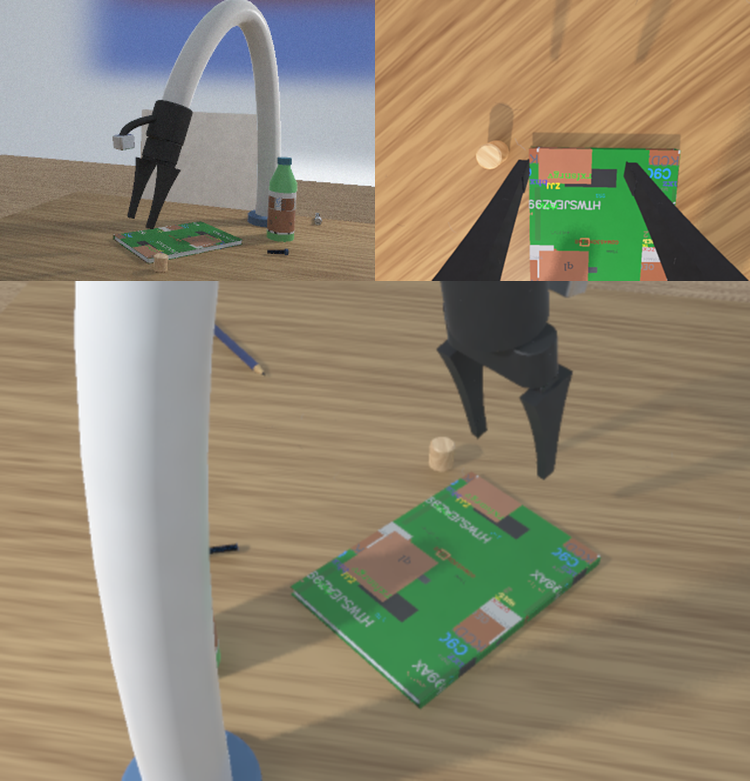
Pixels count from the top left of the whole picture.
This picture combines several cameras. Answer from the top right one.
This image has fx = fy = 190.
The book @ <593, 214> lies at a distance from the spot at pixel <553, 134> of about 3.5 inches.
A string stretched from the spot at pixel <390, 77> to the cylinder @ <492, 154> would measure 5.1 inches.
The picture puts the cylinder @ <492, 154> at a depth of 6.8 inches.
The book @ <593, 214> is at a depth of 7.7 inches.
